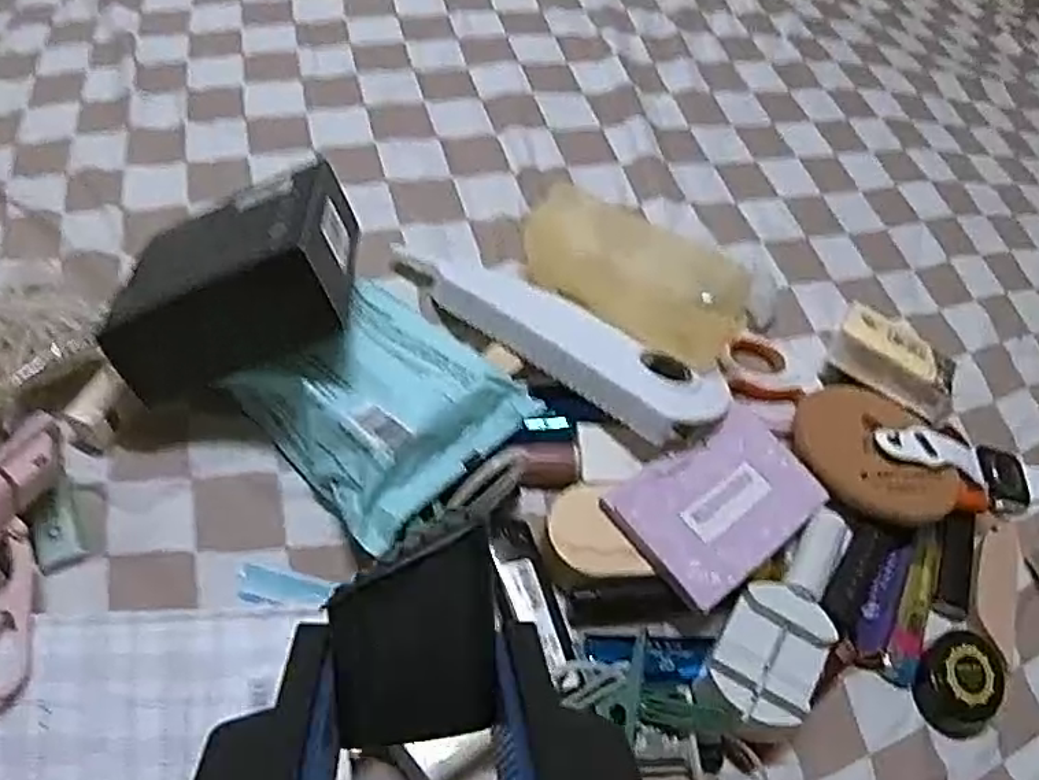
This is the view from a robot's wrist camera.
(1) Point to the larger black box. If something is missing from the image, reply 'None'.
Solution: 239,292
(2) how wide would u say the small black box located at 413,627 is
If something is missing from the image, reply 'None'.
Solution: roughly 2.3 cm
